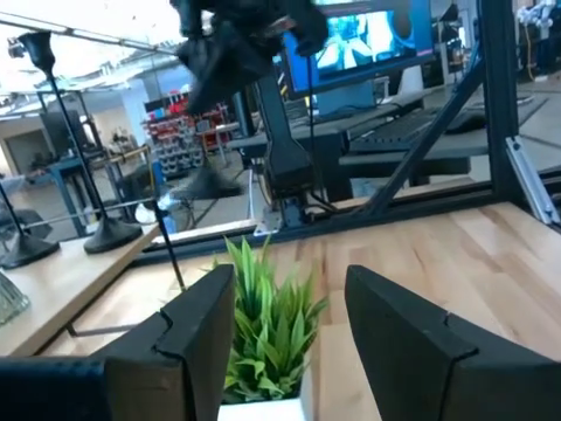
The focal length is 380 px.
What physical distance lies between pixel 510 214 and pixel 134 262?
2.281 feet

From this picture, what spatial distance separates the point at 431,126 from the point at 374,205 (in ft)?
0.537

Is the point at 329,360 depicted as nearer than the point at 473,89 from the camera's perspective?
Yes

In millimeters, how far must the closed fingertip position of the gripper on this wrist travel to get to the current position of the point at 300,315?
164

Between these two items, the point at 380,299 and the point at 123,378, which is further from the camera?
the point at 380,299

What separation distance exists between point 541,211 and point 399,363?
61.5 centimetres

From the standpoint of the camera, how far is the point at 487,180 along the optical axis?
2.316ft

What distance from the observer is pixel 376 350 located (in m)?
0.087

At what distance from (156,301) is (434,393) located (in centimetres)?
59.6

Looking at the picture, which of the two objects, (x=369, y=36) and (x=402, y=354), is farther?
(x=369, y=36)

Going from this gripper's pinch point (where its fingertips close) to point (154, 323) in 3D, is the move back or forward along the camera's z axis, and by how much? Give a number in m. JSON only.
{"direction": "back", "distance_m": 0.041}

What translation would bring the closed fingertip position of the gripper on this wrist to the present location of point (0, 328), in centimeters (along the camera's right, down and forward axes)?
(-23.0, 7.5, 17.9)

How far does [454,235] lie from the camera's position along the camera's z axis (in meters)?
0.592

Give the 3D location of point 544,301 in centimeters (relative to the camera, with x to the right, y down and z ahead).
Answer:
(27.4, 9.5, 40.8)

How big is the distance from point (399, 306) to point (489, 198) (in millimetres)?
680

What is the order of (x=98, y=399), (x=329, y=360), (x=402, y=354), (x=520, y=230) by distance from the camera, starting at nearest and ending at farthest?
(x=98, y=399) → (x=402, y=354) → (x=329, y=360) → (x=520, y=230)

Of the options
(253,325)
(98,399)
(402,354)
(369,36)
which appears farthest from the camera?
(369,36)

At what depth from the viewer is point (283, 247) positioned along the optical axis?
700mm

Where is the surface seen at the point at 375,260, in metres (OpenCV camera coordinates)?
(0.141, 0.074, 0.575)

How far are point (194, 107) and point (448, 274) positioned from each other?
37.5 centimetres

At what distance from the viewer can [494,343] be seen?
0.065 m

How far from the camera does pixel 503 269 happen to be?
1.567 feet

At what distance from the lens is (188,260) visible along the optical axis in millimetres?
746

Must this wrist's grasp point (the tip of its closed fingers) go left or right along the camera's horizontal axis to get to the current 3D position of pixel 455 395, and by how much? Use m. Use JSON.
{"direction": "right", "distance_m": 0.024}

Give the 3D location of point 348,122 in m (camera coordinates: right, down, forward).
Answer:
(0.187, -0.244, 1.064)

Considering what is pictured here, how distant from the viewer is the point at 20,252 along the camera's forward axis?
44.8cm

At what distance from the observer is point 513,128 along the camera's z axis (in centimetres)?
63.7
